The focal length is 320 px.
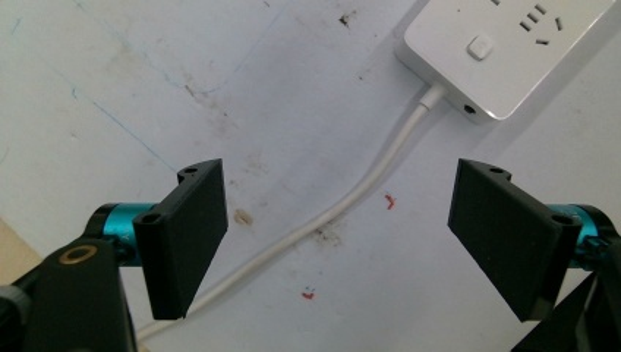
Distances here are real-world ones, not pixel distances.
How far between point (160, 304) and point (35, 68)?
277 millimetres

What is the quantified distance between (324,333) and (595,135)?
24.4 cm

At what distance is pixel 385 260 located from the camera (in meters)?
0.240

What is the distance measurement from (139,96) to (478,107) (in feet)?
0.798

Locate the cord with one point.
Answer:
[366, 182]

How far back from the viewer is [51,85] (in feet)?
0.820

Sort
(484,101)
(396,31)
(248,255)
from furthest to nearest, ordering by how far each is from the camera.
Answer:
(248,255), (396,31), (484,101)

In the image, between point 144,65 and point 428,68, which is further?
point 144,65

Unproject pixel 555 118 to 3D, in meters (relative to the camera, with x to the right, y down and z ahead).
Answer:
(0.173, -0.041, 0.223)

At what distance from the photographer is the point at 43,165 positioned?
256 millimetres

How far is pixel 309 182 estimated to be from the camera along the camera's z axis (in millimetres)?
240

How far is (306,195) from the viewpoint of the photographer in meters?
0.241

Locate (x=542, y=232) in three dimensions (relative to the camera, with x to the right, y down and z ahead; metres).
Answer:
(0.053, 0.013, 0.071)

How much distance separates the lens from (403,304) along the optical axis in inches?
9.52

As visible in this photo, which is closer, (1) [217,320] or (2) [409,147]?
(2) [409,147]

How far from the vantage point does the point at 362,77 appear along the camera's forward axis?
231 mm

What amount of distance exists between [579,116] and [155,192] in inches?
12.48

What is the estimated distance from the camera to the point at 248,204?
0.804ft
